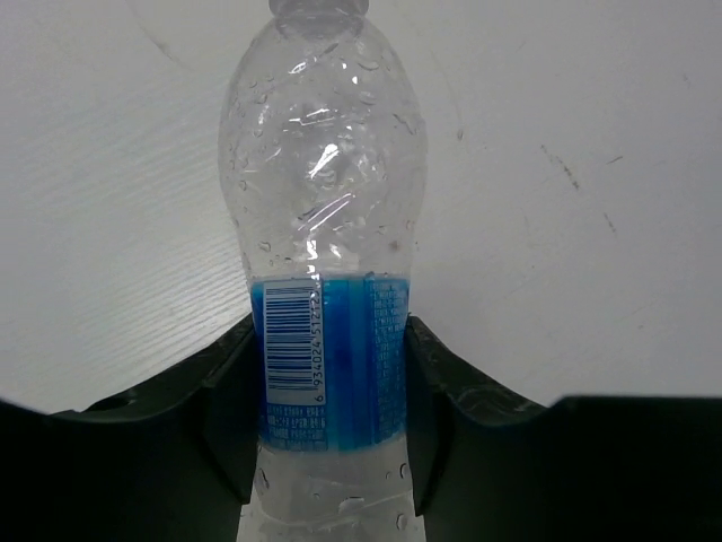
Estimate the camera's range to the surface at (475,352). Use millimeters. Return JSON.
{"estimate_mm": 223}
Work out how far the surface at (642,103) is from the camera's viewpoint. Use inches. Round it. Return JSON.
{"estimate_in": 10}
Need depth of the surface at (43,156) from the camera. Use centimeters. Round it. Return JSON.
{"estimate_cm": 20}
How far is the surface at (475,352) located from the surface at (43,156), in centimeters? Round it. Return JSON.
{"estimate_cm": 23}
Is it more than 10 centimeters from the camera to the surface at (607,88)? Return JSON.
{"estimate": true}
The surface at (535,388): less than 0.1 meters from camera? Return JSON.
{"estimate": false}
